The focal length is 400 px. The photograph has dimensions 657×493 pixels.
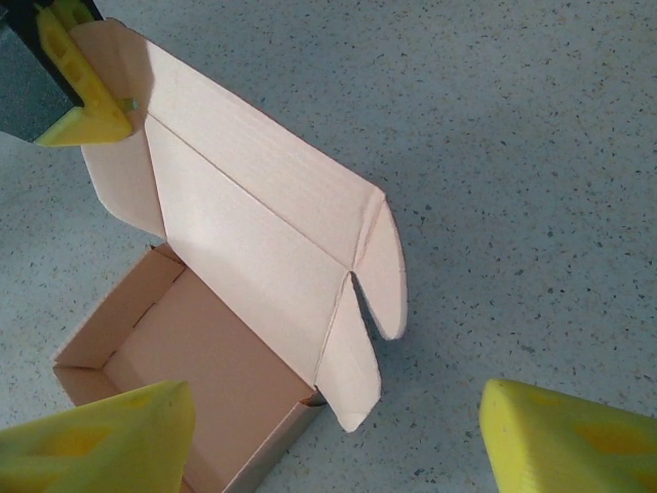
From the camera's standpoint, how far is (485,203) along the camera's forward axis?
0.885ft

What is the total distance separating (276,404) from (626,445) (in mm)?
223

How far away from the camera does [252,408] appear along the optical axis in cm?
26.5

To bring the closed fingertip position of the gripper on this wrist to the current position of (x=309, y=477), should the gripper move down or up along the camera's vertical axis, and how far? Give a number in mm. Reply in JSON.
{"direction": "down", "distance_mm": 105}

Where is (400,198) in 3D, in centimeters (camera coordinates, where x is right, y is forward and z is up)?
(5.0, 28.5, 3.7)

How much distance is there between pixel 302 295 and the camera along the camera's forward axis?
6.94 inches

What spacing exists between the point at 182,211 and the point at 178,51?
236mm

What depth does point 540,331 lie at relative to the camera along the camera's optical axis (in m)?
0.239

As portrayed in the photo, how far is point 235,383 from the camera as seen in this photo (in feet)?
0.895

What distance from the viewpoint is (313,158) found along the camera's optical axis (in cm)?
13.0

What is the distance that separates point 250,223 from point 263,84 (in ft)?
0.703

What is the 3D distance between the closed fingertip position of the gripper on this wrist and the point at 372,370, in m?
0.067

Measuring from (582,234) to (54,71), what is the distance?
0.953ft

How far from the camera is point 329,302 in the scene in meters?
0.162

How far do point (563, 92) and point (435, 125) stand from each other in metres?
0.089

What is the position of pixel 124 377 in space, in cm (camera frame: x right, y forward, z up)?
(-15.1, 29.3, -9.3)

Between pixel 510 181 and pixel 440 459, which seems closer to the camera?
pixel 440 459

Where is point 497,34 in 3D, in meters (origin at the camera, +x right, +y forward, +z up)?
(0.129, 0.306, 0.166)

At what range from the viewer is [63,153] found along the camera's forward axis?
1.241 ft

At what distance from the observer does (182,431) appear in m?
0.089

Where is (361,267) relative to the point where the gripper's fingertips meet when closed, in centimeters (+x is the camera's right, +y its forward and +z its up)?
(0.9, 4.2, 2.9)

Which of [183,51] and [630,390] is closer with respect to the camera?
[630,390]

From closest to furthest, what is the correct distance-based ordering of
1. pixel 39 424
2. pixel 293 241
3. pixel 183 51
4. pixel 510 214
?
1. pixel 39 424
2. pixel 293 241
3. pixel 510 214
4. pixel 183 51

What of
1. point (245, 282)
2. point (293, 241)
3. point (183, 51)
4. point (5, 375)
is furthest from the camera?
point (183, 51)

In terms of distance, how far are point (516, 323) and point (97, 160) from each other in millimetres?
262

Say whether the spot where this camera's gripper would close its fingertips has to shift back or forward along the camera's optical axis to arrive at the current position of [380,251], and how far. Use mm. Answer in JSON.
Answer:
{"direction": "forward", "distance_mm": 32}

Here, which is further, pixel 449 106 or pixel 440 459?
pixel 449 106
